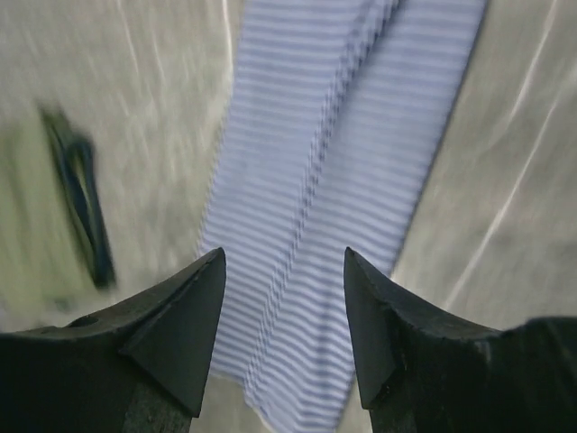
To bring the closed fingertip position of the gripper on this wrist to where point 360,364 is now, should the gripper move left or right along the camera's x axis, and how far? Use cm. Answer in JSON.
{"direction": "right", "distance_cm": 2.6}

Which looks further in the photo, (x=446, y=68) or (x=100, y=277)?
(x=100, y=277)

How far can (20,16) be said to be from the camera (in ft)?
1.50

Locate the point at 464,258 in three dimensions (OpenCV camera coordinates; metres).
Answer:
(0.124, 0.032, 0.259)

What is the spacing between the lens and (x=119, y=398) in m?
0.06

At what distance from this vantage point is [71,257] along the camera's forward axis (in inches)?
16.79

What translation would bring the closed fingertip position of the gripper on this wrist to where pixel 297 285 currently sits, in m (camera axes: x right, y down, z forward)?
(0.007, 0.046, 0.174)

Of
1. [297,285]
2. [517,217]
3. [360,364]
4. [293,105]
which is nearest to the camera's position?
[360,364]

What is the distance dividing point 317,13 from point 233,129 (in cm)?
12.2

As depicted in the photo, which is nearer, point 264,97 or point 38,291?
point 264,97

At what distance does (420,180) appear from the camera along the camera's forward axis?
265mm

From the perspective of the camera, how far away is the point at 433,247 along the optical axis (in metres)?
0.27

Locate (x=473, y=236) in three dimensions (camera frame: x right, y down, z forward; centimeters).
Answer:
(12.9, 1.6, 25.4)

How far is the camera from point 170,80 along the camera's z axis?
0.36 m

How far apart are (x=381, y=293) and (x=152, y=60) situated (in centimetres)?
37.0

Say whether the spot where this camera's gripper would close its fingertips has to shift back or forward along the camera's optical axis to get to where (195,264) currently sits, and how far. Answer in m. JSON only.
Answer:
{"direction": "back", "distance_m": 0.022}

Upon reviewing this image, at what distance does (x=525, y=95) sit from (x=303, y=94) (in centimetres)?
16.1

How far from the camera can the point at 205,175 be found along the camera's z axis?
1.166 ft

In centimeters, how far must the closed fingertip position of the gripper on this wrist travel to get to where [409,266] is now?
16.0

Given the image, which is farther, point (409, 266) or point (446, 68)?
point (409, 266)

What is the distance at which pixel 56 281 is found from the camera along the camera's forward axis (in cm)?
44.8

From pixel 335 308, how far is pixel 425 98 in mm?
185

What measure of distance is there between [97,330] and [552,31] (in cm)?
28.6

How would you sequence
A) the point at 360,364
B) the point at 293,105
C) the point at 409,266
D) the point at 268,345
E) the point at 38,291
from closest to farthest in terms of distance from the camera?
1. the point at 360,364
2. the point at 409,266
3. the point at 293,105
4. the point at 268,345
5. the point at 38,291

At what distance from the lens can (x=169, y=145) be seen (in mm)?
371

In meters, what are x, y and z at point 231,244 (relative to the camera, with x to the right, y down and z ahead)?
(-0.064, 0.029, 0.351)

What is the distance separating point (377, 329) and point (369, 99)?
0.738ft
